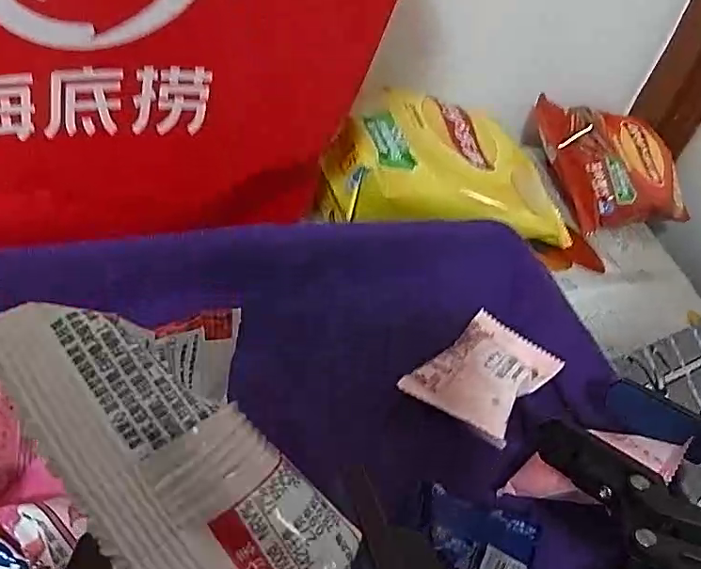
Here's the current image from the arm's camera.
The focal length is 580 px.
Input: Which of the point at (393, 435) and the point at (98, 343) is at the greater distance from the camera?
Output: the point at (393, 435)
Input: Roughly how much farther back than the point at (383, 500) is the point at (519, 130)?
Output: approximately 28.9 cm
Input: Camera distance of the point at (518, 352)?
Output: approximately 28.0 cm
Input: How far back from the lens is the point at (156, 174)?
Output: approximately 21.8 cm
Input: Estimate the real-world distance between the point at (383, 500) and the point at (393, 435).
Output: approximately 3.0 cm
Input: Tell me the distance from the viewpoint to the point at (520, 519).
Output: approximately 21.8 cm
